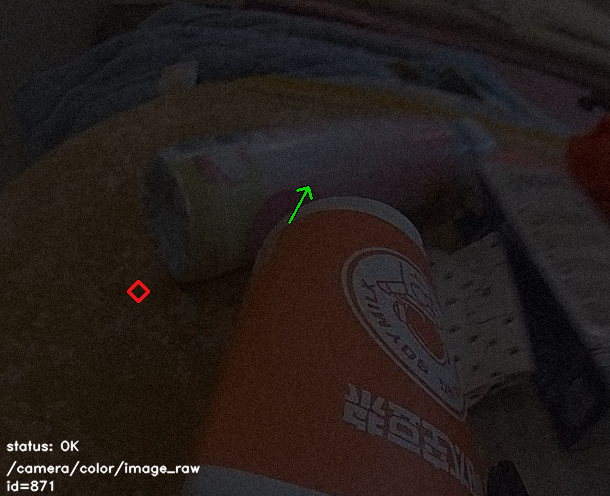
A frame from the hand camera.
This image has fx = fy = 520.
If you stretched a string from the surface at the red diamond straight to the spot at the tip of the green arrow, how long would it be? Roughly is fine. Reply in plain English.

~0.07 meters

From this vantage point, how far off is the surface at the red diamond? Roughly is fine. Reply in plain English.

Around 0.19 meters.

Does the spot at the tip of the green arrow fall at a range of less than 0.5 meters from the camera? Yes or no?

Yes.

